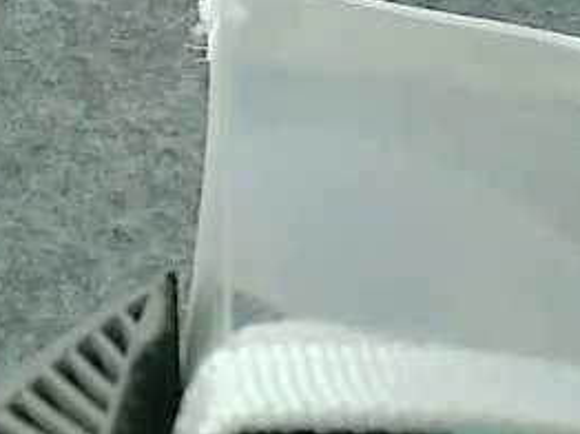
Between the spot at (x=415, y=406) and the spot at (x=87, y=89), the one that comes first in depth is the spot at (x=415, y=406).
Measured in 3D, the distance from the spot at (x=100, y=211) to the spot at (x=125, y=140) is 2.3 centimetres.
The z-distance from the camera to the spot at (x=107, y=222) is 25.6 centimetres.
The spot at (x=23, y=315) has a depth from the camera of 24.2 centimetres.
Measured from the camera, the spot at (x=125, y=140) is 27.0 centimetres away.
